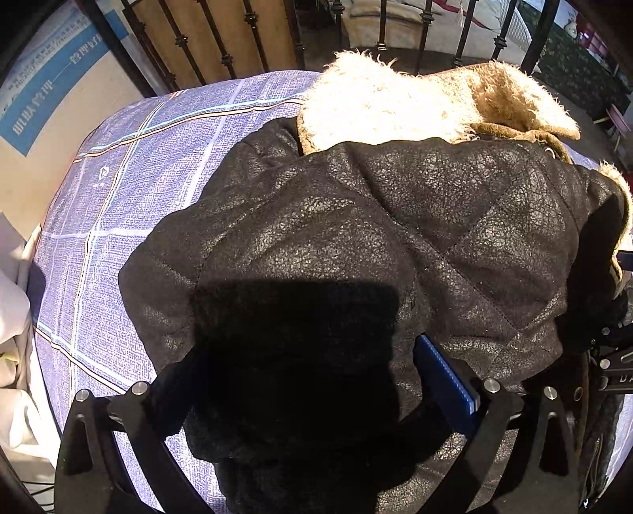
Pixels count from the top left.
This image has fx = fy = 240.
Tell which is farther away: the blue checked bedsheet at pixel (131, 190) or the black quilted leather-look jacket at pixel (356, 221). The blue checked bedsheet
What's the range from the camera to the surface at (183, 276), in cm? About 11.3 cm
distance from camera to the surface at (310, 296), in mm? About 101 mm
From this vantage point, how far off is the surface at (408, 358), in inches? About 4.1 in
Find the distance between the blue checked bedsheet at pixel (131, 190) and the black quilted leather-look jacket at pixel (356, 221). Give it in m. About 0.261 m
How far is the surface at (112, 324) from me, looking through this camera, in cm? About 16.9 cm
